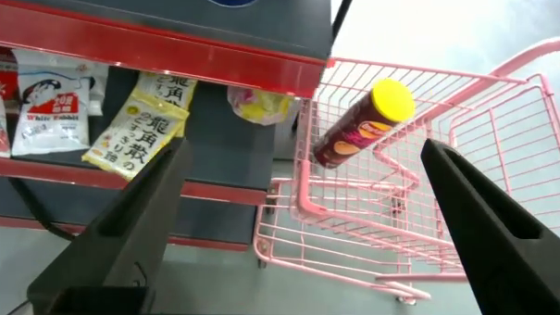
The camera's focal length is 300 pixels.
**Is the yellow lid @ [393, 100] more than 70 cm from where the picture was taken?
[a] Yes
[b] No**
b

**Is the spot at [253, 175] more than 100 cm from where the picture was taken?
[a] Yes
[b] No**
b

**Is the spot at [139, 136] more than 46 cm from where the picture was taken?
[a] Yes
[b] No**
a

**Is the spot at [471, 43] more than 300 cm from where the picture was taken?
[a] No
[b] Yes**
a

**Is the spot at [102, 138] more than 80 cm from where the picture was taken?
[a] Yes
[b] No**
b

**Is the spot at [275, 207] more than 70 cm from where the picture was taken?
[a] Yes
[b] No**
a

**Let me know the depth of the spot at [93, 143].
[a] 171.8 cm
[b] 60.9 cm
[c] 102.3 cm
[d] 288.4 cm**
b

